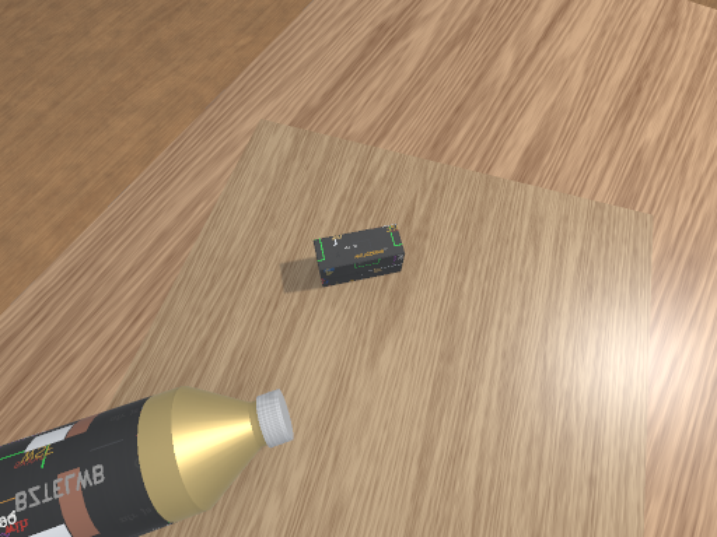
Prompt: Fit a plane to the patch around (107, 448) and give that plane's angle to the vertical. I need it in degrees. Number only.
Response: 75

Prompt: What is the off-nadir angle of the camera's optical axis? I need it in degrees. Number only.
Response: 24

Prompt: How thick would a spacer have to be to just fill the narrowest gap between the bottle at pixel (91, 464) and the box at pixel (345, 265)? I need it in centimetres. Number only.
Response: 8.1

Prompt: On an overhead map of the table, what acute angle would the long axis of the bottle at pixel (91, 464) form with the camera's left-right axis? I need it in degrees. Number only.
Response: 19

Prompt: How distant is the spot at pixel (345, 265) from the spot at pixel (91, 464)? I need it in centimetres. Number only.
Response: 17.6

